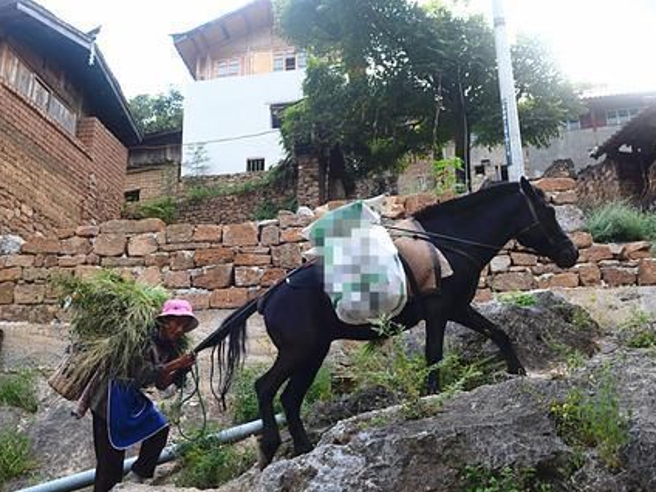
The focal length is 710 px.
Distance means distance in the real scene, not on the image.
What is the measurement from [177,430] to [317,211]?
3.88 metres

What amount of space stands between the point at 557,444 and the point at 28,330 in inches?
282

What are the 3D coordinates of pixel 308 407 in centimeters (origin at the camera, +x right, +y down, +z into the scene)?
(-14, 119, 519)

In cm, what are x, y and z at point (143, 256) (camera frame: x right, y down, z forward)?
(-243, 13, 925)

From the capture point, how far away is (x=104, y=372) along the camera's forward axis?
4.23m

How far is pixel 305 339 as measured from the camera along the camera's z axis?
4.28m

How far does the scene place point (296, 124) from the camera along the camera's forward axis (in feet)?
65.7

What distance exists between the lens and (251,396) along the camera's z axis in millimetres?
5922

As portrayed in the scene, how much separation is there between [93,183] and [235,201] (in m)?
6.46

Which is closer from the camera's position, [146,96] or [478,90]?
[478,90]

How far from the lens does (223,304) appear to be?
8831 mm

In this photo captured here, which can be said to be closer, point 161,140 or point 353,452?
point 353,452

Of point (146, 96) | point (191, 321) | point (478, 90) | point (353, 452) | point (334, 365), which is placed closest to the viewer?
point (353, 452)

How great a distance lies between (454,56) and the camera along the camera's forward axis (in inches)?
712

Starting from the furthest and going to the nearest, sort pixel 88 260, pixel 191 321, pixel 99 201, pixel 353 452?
1. pixel 99 201
2. pixel 88 260
3. pixel 191 321
4. pixel 353 452

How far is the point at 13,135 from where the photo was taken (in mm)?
12476

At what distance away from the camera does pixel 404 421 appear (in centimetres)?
313

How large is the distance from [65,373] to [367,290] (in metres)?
1.93

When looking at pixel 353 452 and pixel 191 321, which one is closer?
pixel 353 452

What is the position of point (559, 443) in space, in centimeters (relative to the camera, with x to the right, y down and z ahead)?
(87, 75, 271)

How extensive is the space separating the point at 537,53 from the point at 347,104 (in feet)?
16.8

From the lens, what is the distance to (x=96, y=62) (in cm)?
1481

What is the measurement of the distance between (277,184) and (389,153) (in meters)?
3.41
